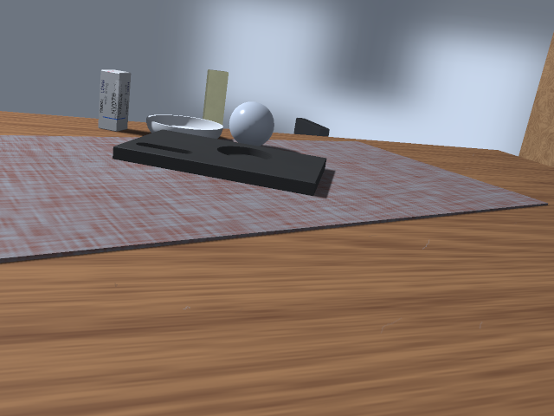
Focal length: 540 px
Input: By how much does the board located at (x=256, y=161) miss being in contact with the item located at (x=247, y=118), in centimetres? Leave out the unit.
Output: 1.9
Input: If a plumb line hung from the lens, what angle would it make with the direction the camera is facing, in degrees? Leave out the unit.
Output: 73
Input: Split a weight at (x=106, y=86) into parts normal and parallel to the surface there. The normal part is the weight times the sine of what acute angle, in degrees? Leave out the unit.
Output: 0
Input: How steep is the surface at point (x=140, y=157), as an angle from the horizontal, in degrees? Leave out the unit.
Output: 90
